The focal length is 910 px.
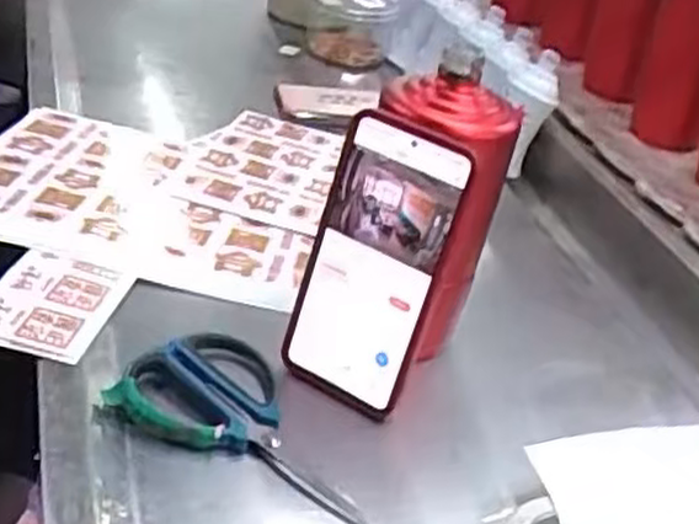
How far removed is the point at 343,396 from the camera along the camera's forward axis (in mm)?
552

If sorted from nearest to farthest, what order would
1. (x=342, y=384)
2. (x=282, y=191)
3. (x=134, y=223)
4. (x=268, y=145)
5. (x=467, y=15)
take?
1. (x=342, y=384)
2. (x=134, y=223)
3. (x=282, y=191)
4. (x=268, y=145)
5. (x=467, y=15)

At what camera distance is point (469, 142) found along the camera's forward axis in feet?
1.682

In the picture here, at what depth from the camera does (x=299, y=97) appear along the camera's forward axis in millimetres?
999

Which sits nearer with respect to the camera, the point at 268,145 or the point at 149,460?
the point at 149,460

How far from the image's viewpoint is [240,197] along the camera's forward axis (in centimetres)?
76.0

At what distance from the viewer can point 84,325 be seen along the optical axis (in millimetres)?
569

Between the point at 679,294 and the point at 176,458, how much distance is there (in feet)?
1.608

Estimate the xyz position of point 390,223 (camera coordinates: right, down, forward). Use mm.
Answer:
(24, -22, 524)

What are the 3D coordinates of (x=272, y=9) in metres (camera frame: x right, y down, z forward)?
(-0.108, -0.357, 1.288)

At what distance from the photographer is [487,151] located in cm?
51.9

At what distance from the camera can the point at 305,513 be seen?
47.1 cm

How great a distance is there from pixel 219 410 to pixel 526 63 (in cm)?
58.9

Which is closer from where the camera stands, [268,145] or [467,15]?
[268,145]

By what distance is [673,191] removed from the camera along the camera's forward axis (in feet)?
2.733

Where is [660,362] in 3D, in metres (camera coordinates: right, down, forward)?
(0.221, 0.071, 0.641)

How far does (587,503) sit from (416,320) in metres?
0.138

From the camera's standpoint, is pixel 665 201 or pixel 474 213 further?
pixel 665 201

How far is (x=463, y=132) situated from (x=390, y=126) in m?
0.043

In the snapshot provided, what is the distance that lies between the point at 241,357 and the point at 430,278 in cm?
13.2

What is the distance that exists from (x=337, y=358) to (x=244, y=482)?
101mm

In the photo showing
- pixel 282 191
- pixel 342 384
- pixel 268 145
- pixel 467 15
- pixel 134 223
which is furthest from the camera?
pixel 467 15

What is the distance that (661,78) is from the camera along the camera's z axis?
3.197 feet
